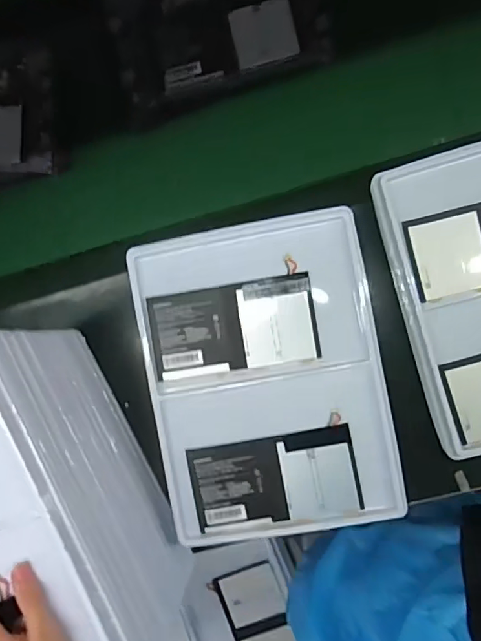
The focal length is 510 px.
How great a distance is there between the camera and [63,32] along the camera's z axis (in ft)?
2.026

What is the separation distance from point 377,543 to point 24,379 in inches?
17.13

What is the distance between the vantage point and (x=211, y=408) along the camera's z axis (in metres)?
0.548

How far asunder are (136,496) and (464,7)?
97.1 cm

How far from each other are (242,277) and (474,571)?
1.167 feet

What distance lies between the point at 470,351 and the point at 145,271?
365mm

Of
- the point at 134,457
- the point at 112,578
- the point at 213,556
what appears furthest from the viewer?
the point at 213,556

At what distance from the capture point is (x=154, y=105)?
24.19 inches

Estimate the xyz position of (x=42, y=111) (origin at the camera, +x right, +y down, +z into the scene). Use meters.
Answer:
(-0.245, -0.259, 0.633)

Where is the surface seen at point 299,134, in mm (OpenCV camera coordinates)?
(71, -225, 618)

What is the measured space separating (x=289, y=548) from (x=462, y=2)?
0.970m

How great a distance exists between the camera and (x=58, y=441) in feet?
1.572

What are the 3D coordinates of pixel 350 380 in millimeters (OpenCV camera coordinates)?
(115, 63, 535)

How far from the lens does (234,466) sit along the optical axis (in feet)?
1.792

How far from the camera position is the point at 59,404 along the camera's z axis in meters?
0.510

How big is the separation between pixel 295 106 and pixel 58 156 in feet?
0.973

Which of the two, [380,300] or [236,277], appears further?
[380,300]

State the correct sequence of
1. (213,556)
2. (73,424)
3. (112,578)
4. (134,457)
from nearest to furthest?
(112,578)
(73,424)
(134,457)
(213,556)

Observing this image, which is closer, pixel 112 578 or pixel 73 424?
pixel 112 578

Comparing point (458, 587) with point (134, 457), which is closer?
point (458, 587)

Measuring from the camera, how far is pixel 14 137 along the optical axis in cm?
63.7

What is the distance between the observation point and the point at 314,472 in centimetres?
54.1

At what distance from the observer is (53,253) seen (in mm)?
651
